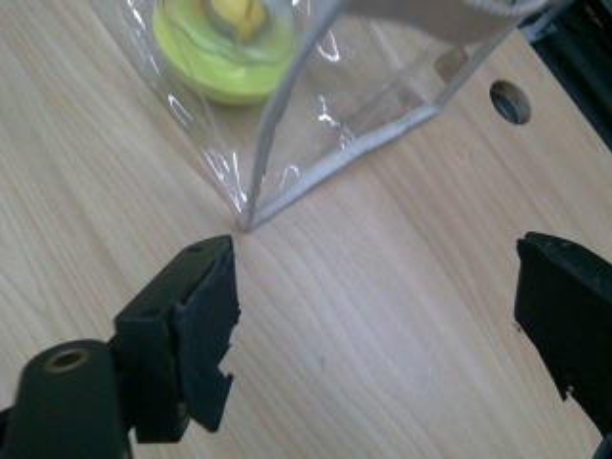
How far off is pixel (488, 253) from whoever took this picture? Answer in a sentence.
I'd say 31.4 cm.
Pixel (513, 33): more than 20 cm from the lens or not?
Yes
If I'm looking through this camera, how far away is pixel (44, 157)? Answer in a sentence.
It's roughly 24.1 cm from the lens.
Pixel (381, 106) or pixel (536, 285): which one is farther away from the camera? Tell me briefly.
Pixel (381, 106).
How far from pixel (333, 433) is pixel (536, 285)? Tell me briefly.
Estimated: 19.1 cm.
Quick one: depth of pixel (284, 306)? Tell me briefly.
25.3 cm, roughly.
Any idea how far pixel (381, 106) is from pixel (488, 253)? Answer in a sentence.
That's roughly 14.3 cm.
